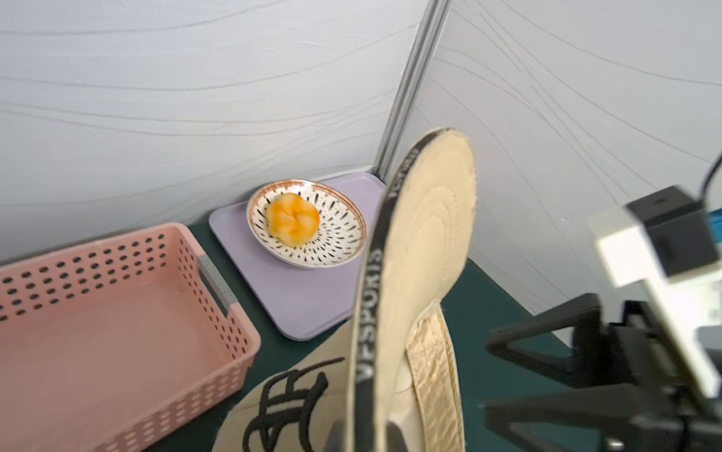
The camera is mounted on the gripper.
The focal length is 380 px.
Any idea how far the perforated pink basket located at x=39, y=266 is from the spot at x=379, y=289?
467 millimetres.
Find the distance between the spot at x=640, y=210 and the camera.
200 millimetres.
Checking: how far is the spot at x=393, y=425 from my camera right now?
89 millimetres.
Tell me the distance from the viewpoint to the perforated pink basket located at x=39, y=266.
400 millimetres.
